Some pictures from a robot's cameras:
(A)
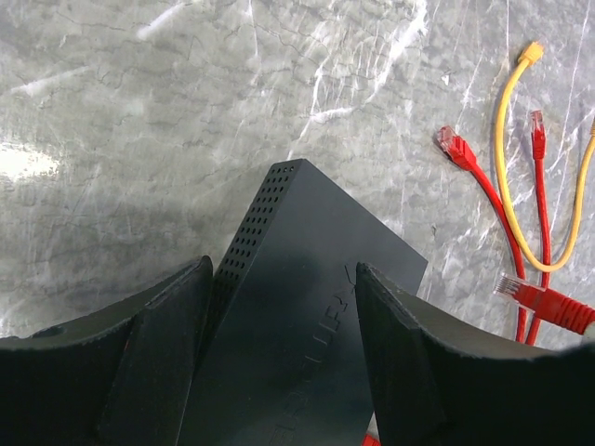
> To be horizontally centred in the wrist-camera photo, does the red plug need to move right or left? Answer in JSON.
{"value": "left"}
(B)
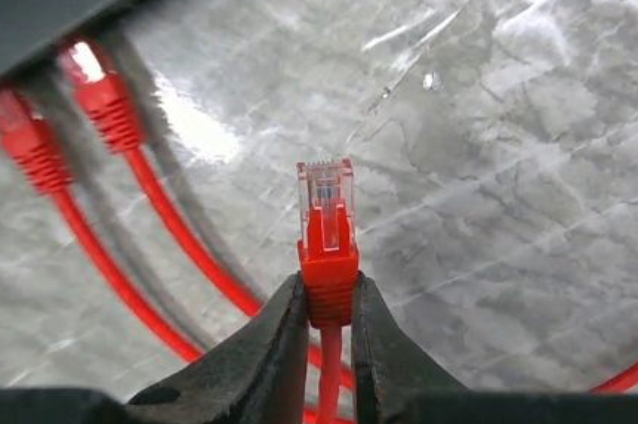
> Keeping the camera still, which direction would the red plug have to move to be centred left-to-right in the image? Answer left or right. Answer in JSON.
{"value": "right"}
